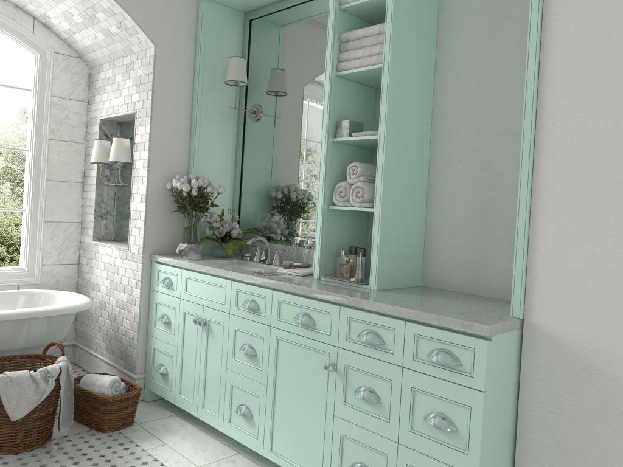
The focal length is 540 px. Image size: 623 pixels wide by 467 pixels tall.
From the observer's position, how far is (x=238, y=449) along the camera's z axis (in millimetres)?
3452

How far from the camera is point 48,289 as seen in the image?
4820mm

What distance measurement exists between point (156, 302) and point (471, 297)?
2.38 metres

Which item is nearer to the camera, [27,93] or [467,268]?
[467,268]

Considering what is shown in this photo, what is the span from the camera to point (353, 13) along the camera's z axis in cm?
337

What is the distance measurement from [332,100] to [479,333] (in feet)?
5.55

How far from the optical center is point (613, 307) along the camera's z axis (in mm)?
2136

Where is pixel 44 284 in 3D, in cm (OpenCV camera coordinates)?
(-237, 66, 480)

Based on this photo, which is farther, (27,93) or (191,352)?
(27,93)

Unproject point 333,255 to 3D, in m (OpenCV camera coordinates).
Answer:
(0.13, 0.28, 3.36)

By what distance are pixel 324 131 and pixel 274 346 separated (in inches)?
52.0

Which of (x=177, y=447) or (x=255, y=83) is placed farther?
(x=255, y=83)

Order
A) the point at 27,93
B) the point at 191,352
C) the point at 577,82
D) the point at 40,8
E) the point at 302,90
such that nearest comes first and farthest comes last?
the point at 577,82
the point at 191,352
the point at 302,90
the point at 40,8
the point at 27,93

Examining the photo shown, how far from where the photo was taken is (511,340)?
235 cm

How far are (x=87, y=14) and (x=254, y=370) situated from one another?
3039 millimetres

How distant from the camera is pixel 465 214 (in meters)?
3.08

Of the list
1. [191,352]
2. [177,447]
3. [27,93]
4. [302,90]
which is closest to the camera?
[177,447]

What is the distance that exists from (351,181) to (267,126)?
1.42 metres

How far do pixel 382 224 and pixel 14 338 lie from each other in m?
2.66

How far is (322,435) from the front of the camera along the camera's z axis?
9.27ft

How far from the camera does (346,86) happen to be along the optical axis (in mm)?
3379

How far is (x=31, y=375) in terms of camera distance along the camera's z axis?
318 cm

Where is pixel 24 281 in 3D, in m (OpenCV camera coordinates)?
(-2.49, 0.61, 4.67)
